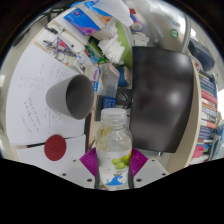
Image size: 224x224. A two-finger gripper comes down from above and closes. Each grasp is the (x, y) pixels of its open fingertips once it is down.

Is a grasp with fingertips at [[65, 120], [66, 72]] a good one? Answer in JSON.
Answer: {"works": true}

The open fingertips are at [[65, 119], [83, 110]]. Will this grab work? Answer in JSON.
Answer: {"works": false, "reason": "finger_hits_object"}

